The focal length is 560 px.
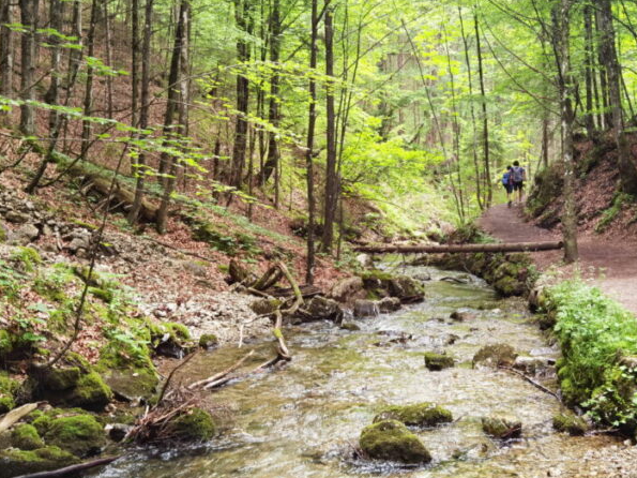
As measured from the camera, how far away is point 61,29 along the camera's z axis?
17815mm

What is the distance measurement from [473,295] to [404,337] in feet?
19.9

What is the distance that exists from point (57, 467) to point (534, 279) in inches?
469

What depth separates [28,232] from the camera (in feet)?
37.3

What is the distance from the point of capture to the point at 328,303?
13.5 meters

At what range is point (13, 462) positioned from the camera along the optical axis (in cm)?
561

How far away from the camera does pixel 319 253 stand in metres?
18.0

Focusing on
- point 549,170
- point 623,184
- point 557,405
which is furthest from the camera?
point 549,170

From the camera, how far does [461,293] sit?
16.9m

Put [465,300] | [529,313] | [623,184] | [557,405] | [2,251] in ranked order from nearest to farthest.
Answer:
[557,405]
[2,251]
[529,313]
[465,300]
[623,184]

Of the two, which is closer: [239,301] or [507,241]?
[239,301]

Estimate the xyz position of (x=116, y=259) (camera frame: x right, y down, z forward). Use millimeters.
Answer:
(-4360, 453, 12553)

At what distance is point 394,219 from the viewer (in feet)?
93.4

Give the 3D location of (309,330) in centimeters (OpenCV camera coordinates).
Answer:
(-16, 201, 1239)

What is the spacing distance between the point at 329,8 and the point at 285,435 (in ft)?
41.8

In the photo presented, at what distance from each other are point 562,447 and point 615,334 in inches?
72.2

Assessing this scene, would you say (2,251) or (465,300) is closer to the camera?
(2,251)

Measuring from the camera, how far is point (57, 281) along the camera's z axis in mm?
9241

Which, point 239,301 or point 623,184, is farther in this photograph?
point 623,184

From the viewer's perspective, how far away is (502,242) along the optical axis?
64.4 feet

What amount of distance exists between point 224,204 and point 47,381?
13560mm

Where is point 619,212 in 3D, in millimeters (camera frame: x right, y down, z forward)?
(9948, -864, 17942)

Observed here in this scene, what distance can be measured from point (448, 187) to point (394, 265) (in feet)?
56.5
